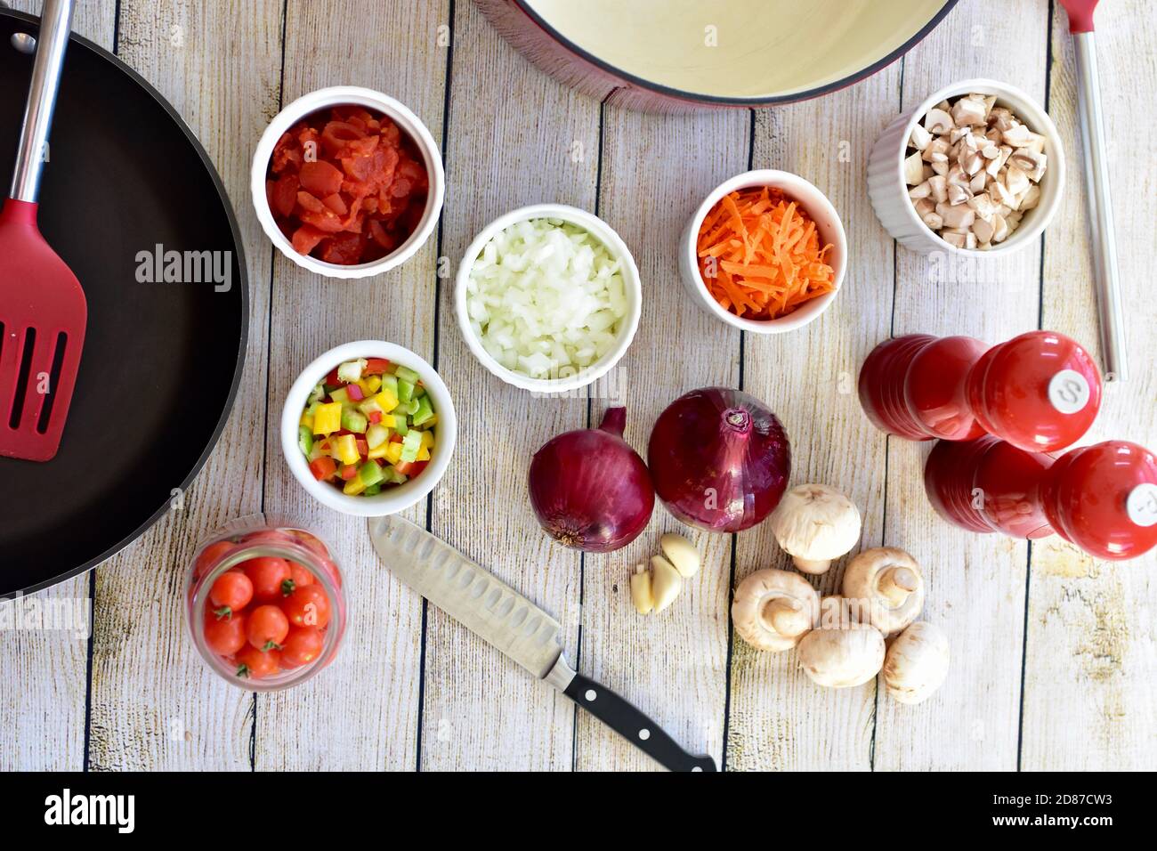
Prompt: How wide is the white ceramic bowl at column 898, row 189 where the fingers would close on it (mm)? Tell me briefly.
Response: The true width of the white ceramic bowl at column 898, row 189 is 89 mm.

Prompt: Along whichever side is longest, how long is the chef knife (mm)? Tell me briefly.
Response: The object referred to as the chef knife is roughly 224 mm long.

